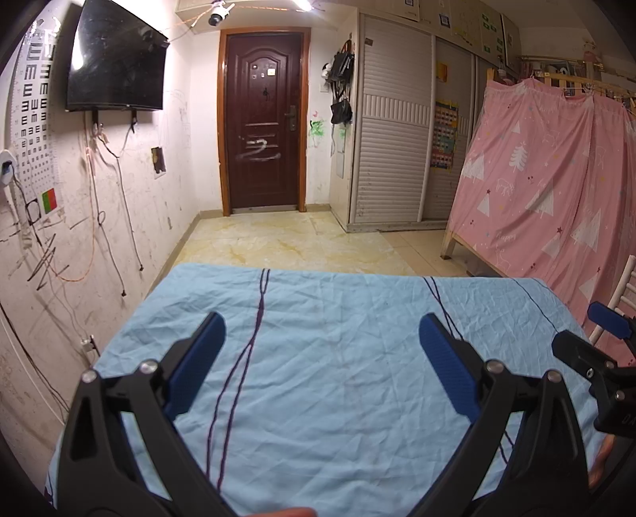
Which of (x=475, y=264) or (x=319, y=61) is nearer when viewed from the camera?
(x=475, y=264)

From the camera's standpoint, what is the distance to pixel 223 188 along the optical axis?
234.8cm

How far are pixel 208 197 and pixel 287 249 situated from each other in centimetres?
118.2

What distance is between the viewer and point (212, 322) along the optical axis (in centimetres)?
9.6

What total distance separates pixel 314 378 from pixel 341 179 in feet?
7.125

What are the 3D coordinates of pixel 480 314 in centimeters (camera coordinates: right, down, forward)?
(18.6, 7.4, 23.6)

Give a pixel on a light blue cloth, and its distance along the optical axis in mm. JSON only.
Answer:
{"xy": [338, 358], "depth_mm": 193}

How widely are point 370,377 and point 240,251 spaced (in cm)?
182.2

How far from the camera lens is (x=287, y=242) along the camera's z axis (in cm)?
201.2

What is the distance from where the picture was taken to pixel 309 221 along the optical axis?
241.2 centimetres

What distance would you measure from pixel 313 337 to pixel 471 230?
1.718 m

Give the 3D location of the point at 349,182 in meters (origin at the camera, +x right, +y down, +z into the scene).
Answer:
(0.240, -0.585, 2.015)

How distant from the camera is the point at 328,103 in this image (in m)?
2.146

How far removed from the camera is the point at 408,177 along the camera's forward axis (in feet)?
6.817

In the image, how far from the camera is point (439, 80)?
1690 millimetres

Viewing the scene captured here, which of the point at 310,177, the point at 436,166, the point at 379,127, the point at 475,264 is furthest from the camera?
the point at 310,177

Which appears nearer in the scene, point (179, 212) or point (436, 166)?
point (179, 212)

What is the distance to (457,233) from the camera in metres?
1.676
